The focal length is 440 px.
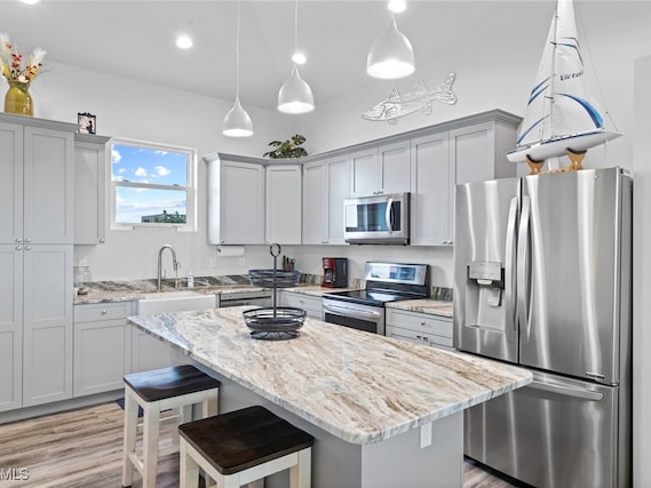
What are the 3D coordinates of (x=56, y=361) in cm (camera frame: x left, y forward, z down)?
(216, 352, 95)

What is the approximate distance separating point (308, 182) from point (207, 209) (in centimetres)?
118

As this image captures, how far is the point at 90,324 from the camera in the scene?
12.1 feet

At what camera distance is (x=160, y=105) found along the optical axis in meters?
4.67

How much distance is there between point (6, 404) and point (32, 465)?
2.85 feet

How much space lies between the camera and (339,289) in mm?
4625

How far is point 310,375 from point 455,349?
5.37 feet

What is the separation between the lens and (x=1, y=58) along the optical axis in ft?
11.5

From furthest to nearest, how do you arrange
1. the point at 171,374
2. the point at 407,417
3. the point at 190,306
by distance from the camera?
the point at 190,306, the point at 171,374, the point at 407,417

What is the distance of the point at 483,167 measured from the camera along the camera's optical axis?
331 cm

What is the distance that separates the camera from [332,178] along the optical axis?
468cm

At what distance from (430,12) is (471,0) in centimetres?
32

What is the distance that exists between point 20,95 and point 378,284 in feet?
11.5

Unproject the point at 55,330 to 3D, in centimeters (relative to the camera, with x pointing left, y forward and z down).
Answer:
(217, 351, 70)

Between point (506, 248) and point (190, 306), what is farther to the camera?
point (190, 306)

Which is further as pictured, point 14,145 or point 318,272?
point 318,272

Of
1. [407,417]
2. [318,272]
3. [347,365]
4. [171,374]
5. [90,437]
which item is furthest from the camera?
[318,272]

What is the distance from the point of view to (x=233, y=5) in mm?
3930

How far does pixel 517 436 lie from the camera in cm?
256

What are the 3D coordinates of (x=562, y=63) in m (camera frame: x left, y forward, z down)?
(-1.40, 2.65, -1.07)

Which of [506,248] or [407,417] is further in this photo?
[506,248]

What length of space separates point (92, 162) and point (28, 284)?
1.19 metres

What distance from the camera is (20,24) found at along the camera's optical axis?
11.8ft
